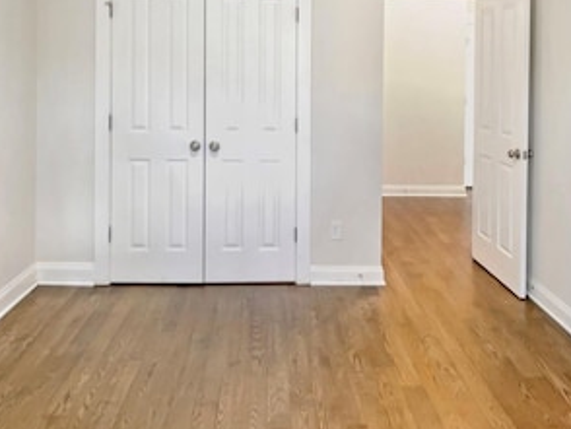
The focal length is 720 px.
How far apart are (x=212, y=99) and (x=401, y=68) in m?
5.07

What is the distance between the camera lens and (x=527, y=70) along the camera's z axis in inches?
174

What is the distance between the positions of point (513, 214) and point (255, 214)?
5.56 feet

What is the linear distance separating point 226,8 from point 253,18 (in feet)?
0.61

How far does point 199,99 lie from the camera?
4711 mm

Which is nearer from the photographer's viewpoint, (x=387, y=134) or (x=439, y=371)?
(x=439, y=371)

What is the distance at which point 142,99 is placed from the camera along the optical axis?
4.71 m

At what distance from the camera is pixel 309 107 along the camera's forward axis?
15.5 ft

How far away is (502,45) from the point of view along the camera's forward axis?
15.8ft

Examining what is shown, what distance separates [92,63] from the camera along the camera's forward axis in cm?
468

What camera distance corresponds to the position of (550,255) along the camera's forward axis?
427cm

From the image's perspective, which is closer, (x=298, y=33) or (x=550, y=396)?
(x=550, y=396)

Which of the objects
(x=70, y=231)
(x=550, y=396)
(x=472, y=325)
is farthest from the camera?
(x=70, y=231)

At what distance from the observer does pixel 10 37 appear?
4200 millimetres

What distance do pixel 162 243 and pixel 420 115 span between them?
5.34 m

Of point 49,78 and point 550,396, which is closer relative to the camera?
point 550,396

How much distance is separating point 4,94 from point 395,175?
19.8 ft

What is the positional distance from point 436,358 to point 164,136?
7.56 ft

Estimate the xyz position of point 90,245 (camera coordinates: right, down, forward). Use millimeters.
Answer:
(-1291, 203, 4802)

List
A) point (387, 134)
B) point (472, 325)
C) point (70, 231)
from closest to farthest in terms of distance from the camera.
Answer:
1. point (472, 325)
2. point (70, 231)
3. point (387, 134)

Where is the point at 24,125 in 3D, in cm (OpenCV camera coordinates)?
(-161, -56, 447)

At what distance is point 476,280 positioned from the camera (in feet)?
16.6

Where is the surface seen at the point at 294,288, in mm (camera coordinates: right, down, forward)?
(61, 488, 4787)
